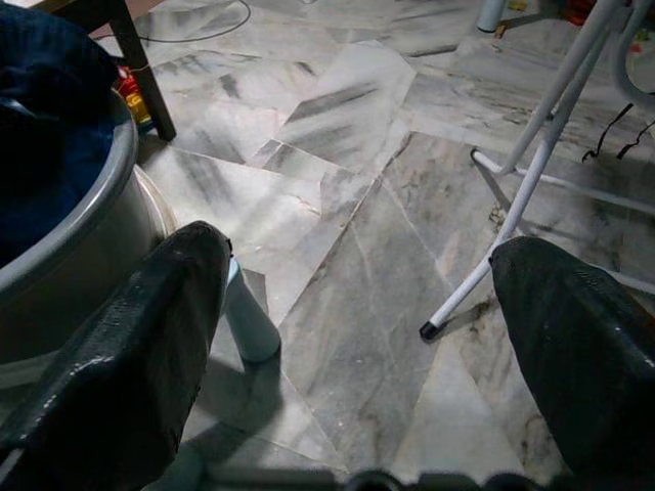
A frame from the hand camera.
pixel (54, 272) depth ... 11 in
measured distance pixel (83, 175) to pixel (437, 328) ... 27 in
depth difference (pixel (259, 255) farther than pixel (598, 286)) ... 35 in
range to pixel (297, 462) ... 28 in
nearer item, pixel (550, 368) vs pixel (437, 328) ... pixel (550, 368)
pixel (83, 175) depth ... 13 in
